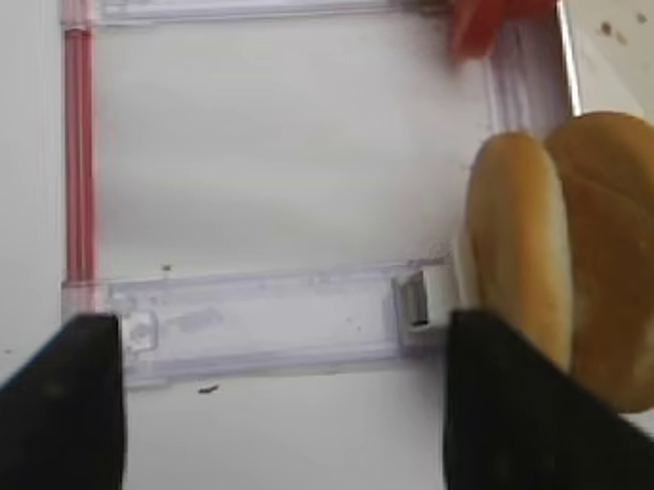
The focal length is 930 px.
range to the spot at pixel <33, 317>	33.3 cm.
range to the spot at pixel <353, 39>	36.4 cm.
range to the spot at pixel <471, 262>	29.9 cm.
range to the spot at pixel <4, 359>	33.0 cm.
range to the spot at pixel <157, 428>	33.3 cm.
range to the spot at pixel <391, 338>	34.6 cm.
